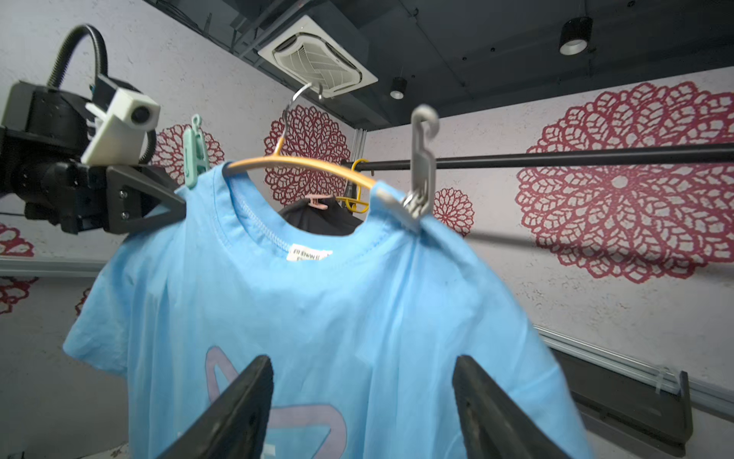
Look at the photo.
I'm aiming for the mint-green clothespin: left or right from here? Use a full sentence. Answer: Measured against the claw, the mint-green clothespin lies left.
What is the forward (approach-axis) distance from the jaw tips to the mint-green clothespin in mm? No need to be exact. Use a full sentence. Answer: Ignoring sideways offset, the mint-green clothespin is ahead of the fingertips along the approach axis by 204 mm.
Based on the hand-eye camera, up or down to aim at the mint-green clothespin? Use a full sentence. Answer: To line up on the mint-green clothespin, the camera view shows the gripper should go up.
